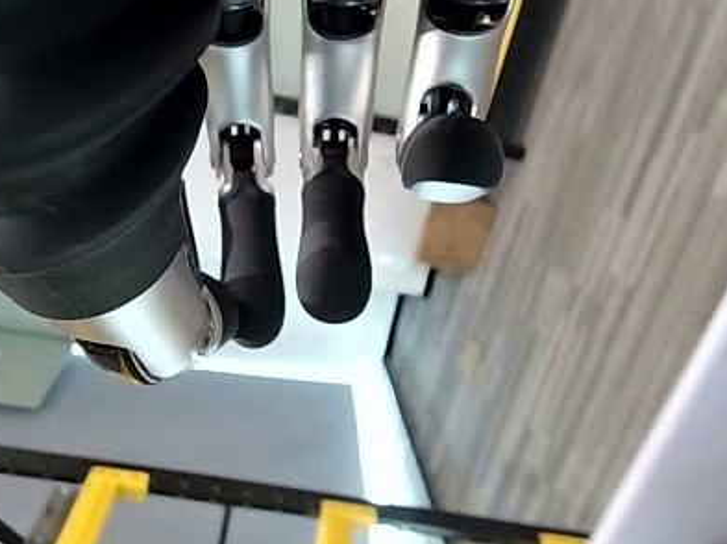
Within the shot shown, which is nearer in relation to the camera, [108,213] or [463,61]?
[108,213]

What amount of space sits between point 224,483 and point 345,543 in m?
0.190

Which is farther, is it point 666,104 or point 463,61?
point 666,104

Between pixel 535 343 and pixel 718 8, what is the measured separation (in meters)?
0.700

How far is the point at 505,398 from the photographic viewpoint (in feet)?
4.695

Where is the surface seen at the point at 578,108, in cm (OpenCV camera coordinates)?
(42.6, -33.0, 121.6)

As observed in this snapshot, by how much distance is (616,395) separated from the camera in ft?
3.604

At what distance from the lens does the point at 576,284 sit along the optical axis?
121.0 cm

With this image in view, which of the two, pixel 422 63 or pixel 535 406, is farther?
pixel 535 406

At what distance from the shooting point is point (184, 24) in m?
0.059

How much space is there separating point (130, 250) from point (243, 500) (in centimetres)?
82.6

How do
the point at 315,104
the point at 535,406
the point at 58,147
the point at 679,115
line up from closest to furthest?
the point at 58,147 < the point at 315,104 < the point at 679,115 < the point at 535,406

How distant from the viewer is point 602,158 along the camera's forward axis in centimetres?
114.9

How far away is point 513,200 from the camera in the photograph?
1.430m

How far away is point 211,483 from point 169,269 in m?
0.813

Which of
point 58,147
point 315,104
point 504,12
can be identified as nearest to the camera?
point 58,147

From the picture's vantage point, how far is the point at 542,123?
1.327m

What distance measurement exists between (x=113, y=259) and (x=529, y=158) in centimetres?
137.3

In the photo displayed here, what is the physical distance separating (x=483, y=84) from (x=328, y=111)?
0.038 m

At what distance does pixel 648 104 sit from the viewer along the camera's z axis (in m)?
1.054

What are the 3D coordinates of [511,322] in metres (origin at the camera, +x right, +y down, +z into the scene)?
(0.341, 0.118, 1.415)

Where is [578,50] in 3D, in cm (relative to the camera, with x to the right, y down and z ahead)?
(42.8, -44.7, 121.9)

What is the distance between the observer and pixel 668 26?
102.0cm
